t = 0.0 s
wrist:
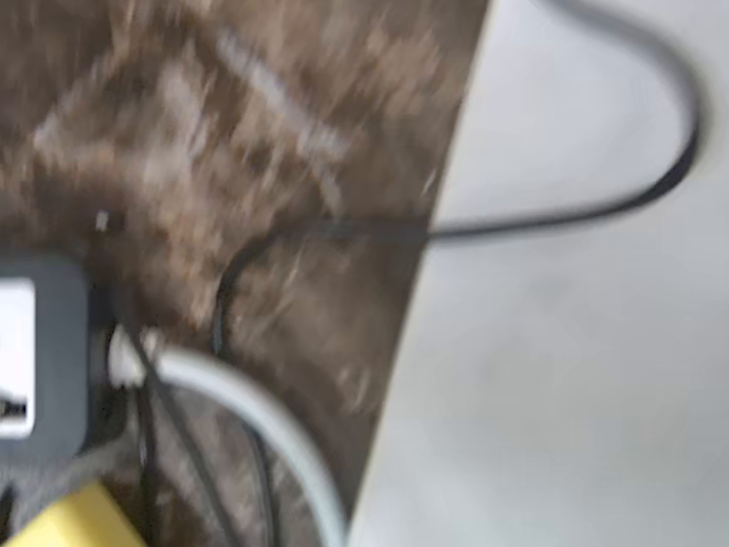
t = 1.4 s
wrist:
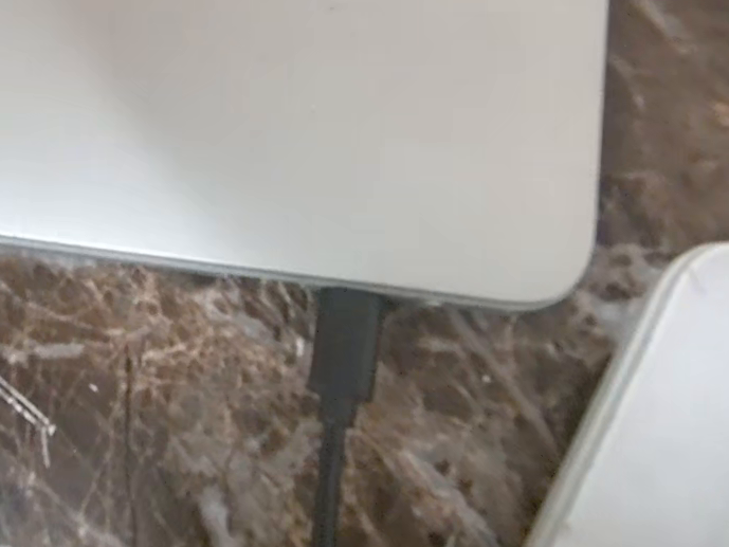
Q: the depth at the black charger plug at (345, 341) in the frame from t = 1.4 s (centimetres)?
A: 11.5 centimeters
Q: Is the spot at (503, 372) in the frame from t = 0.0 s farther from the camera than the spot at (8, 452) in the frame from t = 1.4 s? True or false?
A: true
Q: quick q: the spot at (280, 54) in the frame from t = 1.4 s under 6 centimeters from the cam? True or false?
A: false
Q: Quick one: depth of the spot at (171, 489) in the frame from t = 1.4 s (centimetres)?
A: 11.9 centimeters
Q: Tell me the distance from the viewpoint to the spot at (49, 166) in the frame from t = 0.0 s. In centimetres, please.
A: 18.9 centimeters
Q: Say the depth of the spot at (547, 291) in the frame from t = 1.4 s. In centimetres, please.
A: 11.7 centimeters
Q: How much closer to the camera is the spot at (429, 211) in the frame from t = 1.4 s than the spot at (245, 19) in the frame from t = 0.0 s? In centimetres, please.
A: 7.9 centimeters
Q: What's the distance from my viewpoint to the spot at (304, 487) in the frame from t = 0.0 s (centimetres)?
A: 18.3 centimeters
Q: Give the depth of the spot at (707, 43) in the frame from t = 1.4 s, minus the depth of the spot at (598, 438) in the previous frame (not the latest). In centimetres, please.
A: -4.0 centimeters
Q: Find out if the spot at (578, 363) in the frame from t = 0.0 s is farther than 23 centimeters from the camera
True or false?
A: false
